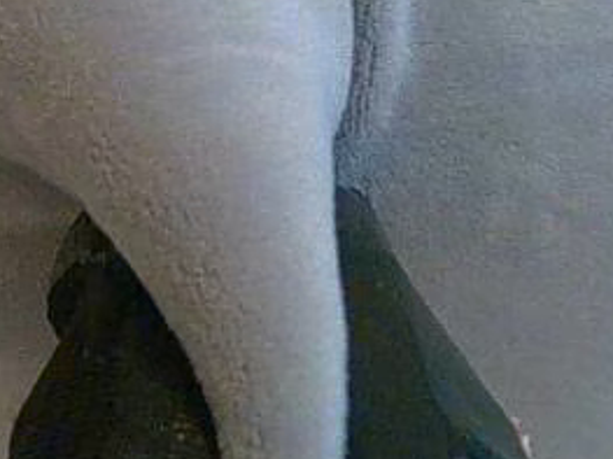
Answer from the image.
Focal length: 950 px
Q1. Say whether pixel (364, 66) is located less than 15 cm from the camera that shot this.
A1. yes

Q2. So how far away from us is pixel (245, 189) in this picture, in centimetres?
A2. about 6.3 cm

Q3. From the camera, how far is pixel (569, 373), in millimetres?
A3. about 98 mm

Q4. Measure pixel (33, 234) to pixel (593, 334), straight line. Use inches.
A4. about 2.2 in

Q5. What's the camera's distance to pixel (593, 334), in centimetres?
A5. about 10.1 cm

